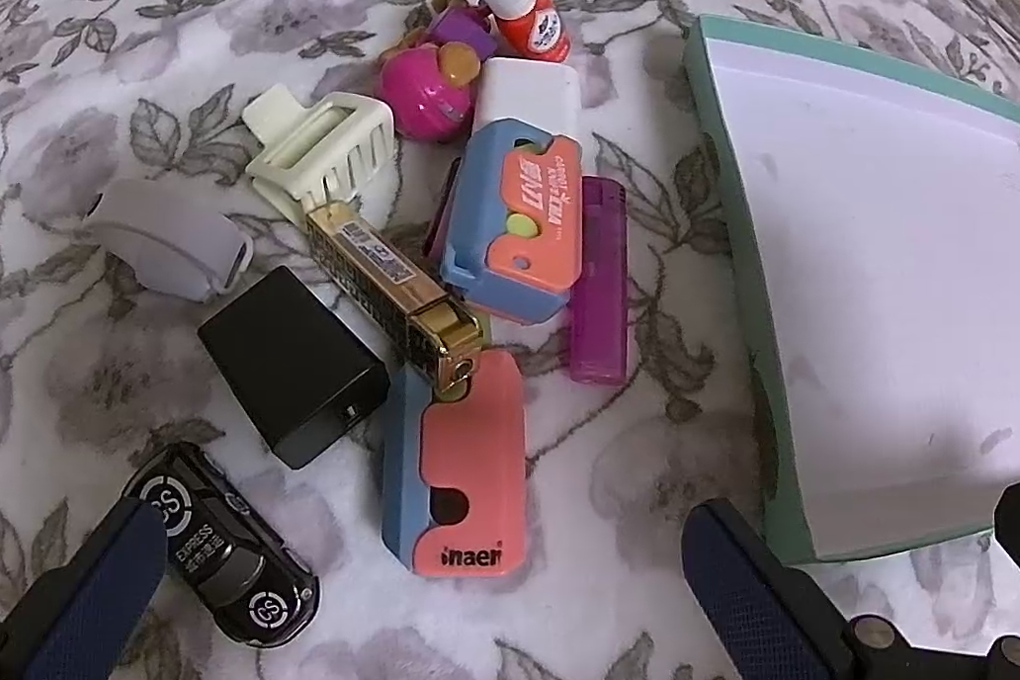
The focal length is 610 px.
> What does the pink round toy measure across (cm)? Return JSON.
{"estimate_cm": 3.7}
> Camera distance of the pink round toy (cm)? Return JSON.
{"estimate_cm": 21.4}
